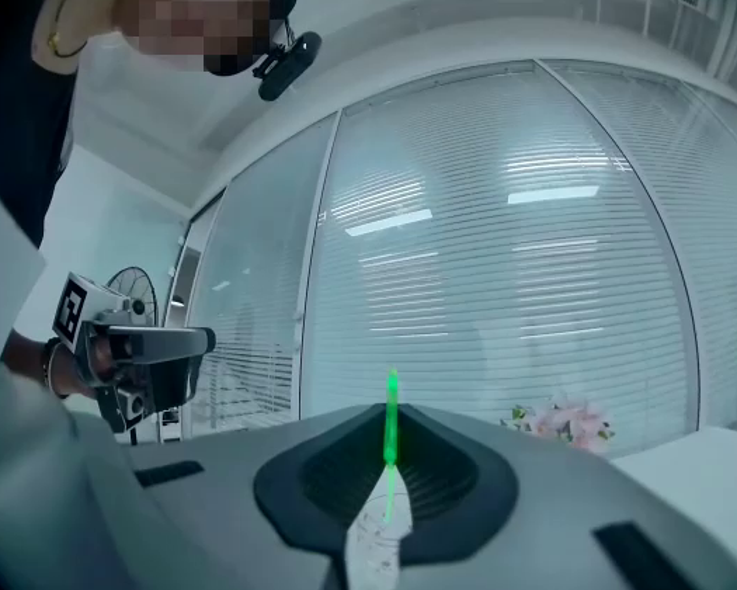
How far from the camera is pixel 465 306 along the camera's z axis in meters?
0.469

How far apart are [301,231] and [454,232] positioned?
56.5 centimetres

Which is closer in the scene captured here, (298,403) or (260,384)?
(298,403)

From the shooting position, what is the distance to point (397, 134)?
0.754 meters

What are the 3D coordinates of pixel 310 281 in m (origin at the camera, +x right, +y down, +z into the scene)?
(-0.191, -0.045, 0.697)

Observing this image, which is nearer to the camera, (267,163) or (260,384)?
(260,384)

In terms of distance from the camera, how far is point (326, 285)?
2.212 feet

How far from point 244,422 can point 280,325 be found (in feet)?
1.373

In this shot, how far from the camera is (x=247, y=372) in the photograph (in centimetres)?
74.1

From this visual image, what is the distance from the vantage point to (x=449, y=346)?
0.461m

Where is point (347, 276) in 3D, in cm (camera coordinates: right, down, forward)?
(-6.5, -5.8, 64.9)

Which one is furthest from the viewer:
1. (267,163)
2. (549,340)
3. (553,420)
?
(267,163)

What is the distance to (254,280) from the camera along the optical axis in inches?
34.10

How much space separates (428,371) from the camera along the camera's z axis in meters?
0.467

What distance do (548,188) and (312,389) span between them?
89.2 cm

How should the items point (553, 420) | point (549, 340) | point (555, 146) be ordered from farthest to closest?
1. point (555, 146)
2. point (549, 340)
3. point (553, 420)

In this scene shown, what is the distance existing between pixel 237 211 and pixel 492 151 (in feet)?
4.445

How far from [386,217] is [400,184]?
0.134m

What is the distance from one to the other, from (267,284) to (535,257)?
891 millimetres

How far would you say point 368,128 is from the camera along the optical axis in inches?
33.54

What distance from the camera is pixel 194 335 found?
6.50 inches

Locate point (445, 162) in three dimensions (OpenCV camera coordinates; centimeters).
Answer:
(24.6, -44.2, 61.0)
